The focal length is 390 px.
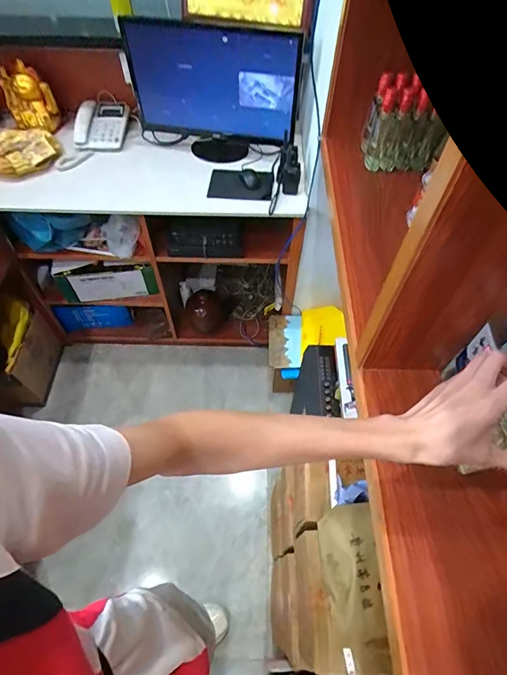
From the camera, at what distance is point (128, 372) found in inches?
72.56

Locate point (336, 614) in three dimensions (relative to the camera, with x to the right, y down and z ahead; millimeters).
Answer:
(145, 484, 682)

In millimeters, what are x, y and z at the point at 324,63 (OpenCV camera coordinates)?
(201, -779, 1113)

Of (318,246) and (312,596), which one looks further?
(318,246)

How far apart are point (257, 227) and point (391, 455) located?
987 mm

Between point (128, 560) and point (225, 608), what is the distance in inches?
14.76

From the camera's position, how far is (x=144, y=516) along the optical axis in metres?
1.453

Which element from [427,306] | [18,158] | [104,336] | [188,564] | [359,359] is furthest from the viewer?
[104,336]

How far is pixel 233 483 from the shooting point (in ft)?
4.801

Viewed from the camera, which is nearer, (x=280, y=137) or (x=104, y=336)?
(x=280, y=137)

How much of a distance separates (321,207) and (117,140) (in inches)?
29.81

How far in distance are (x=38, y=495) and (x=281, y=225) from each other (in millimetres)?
1124

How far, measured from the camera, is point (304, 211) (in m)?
1.215

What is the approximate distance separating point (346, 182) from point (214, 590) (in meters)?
1.298

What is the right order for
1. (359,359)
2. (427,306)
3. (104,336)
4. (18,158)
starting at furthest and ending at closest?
(104,336), (18,158), (359,359), (427,306)

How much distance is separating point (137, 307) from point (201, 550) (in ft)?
3.129

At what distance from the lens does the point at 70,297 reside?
154.3cm

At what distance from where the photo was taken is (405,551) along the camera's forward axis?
474mm

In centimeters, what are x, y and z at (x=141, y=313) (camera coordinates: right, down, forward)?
(-47.9, -10.0, 166.7)

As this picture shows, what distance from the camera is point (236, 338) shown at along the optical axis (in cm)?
178.5

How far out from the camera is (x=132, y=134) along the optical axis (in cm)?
140.3

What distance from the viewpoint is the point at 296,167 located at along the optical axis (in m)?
1.146

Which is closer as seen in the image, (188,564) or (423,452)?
(423,452)
